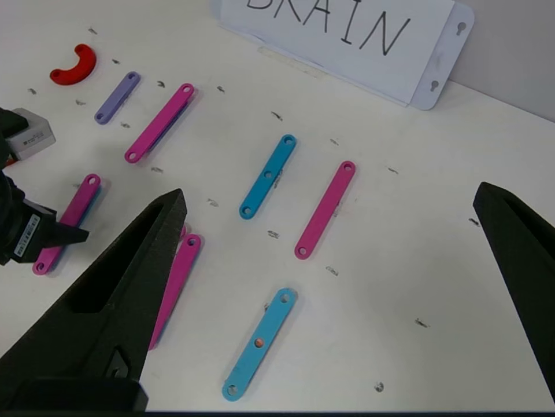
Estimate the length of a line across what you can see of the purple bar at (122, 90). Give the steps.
Physical span ≈ 8.7 cm
Endpoints: (98, 123), (136, 72)
Span in the image = √((136 - 98)² + (123 - 72)²) = 64 px
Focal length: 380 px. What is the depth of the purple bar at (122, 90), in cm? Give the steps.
Distance = focal length · physical span / span in the image = 380 · 8.7 / 64 = 51.7 cm
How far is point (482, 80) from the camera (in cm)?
45.4
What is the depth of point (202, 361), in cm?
38.2
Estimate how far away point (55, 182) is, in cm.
46.9
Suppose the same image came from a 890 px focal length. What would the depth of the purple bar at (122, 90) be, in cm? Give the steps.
Distance = focal length · physical span / span in the image = 890 · 8.7 / 64 = 121.0 cm
